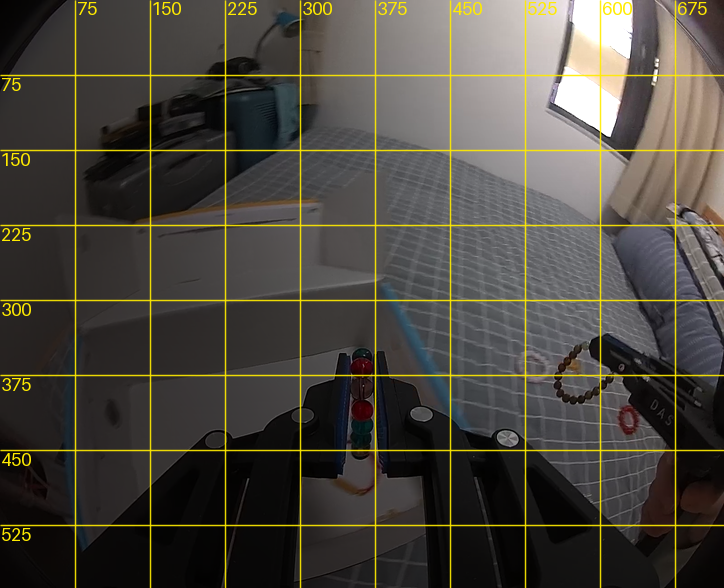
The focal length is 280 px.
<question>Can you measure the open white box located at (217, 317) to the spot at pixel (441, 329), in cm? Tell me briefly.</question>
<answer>roughly 32.7cm</answer>
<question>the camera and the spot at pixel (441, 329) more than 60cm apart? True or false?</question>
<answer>False</answer>
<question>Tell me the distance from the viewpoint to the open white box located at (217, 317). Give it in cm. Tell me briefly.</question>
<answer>Depth: 24.0cm.</answer>
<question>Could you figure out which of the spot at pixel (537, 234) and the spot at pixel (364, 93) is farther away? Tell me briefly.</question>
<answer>The spot at pixel (364, 93) is further away.</answer>
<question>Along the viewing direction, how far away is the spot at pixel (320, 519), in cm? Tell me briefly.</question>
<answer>It's roughly 21.3cm from the lens.</answer>
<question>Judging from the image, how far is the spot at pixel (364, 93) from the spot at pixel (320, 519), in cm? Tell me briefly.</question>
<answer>Around 132.5cm, point to point.</answer>
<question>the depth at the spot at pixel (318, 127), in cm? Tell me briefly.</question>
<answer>The camera is 105.8cm from the spot at pixel (318, 127).</answer>
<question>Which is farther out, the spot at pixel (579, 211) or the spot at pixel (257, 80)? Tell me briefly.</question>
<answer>The spot at pixel (579, 211) is the farther one.</answer>
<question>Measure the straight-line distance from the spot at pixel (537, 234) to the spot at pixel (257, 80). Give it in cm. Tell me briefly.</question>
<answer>It comes to 113.4cm.</answer>
